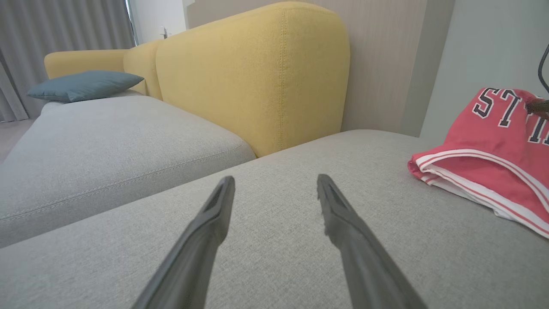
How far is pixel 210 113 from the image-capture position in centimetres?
79.3

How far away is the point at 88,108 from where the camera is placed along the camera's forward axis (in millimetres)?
860

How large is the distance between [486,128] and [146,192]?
56.9 cm

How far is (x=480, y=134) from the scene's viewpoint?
27.7 centimetres

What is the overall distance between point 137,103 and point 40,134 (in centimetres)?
42.8

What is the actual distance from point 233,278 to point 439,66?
0.901 m

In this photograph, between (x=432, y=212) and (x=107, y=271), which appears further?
(x=432, y=212)

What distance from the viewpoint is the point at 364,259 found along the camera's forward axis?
0.205ft

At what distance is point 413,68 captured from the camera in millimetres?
546

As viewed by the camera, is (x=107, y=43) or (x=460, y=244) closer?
(x=460, y=244)

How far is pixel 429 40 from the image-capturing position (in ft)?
1.844

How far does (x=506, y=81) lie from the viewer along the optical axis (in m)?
0.580

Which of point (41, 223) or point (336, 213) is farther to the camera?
point (41, 223)

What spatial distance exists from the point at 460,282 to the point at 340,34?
61.3 centimetres

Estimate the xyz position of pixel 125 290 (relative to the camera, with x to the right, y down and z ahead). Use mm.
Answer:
(-109, 93, 149)

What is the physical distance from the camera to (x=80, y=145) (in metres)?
0.459

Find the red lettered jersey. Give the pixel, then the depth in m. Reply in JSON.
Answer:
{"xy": [480, 141], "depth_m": 0.271}

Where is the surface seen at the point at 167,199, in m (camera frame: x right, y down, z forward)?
(-0.136, 0.045, 0.264)
